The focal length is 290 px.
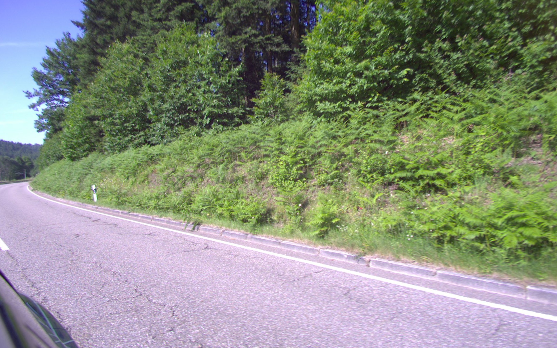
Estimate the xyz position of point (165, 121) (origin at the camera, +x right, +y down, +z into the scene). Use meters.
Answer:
(-6.30, -2.90, 16.78)

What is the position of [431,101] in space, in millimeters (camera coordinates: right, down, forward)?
(4304, -1912, 7912)

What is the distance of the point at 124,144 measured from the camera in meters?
21.2

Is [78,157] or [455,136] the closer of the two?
[455,136]

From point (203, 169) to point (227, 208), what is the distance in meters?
4.06

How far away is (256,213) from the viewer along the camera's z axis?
286 inches

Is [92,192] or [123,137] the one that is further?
[123,137]

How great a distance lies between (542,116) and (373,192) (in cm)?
342

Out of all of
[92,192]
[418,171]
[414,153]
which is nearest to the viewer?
[418,171]

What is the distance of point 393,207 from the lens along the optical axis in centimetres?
587

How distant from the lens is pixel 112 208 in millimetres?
13445

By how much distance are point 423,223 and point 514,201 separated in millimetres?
1363

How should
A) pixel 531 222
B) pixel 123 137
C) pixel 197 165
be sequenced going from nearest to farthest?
1. pixel 531 222
2. pixel 197 165
3. pixel 123 137

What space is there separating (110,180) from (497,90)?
63.5ft

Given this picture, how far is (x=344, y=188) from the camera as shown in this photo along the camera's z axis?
22.3 feet

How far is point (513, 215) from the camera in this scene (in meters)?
4.05

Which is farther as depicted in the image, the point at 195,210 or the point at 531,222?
the point at 195,210

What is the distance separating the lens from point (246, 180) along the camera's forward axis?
9416mm

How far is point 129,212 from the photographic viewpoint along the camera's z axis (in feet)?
40.1

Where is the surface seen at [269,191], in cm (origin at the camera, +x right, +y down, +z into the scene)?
(-15, 53, 844)

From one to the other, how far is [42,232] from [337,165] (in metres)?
9.03

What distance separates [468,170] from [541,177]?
1.00 meters

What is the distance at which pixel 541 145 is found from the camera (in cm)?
555
